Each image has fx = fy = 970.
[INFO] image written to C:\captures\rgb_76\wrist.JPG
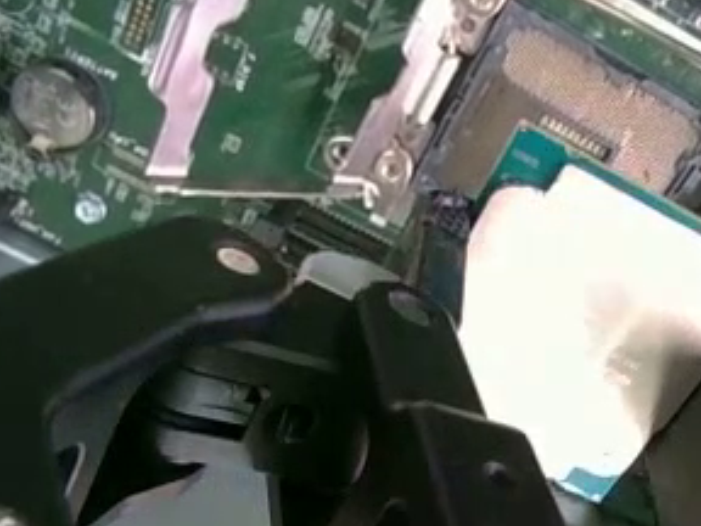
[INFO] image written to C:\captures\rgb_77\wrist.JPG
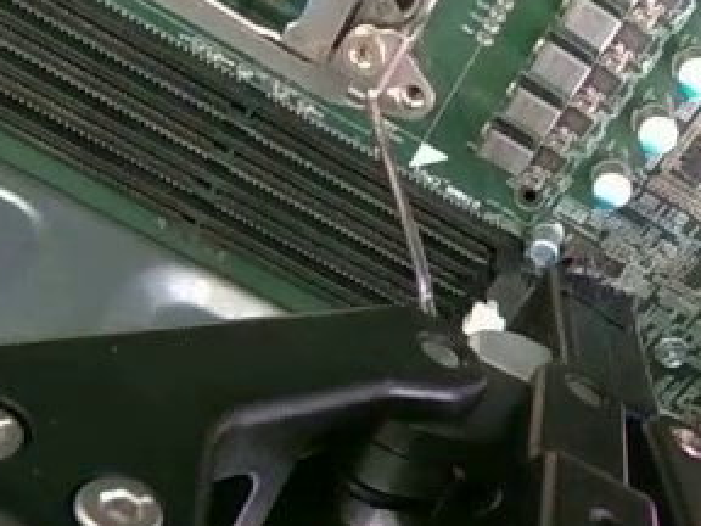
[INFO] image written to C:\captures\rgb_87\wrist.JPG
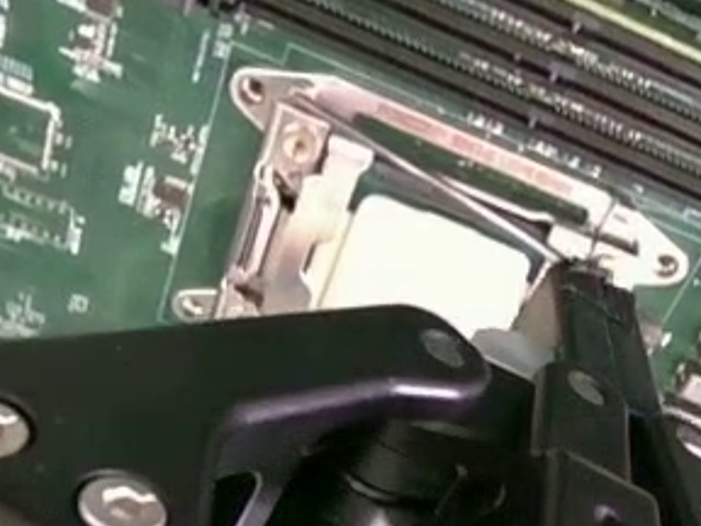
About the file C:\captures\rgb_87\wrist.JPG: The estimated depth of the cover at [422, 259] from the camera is 208 millimetres.
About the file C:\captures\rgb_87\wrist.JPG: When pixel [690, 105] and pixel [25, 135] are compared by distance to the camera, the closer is pixel [690, 105].
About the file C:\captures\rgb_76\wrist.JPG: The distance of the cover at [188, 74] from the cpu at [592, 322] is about 90 millimetres.
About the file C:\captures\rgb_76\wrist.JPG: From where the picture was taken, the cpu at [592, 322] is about 148 millimetres away.
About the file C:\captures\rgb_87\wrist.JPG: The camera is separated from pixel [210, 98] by 210 millimetres.
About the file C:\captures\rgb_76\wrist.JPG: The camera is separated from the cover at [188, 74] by 189 millimetres.
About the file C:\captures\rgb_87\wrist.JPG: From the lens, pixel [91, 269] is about 236 millimetres away.
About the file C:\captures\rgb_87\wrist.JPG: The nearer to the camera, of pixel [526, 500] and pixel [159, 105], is pixel [526, 500].
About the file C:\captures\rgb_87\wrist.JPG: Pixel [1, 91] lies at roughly 219 millimetres from the camera.
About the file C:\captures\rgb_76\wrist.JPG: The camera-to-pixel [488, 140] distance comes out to 235 millimetres.
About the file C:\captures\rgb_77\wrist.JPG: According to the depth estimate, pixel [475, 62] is 199 millimetres from the camera.
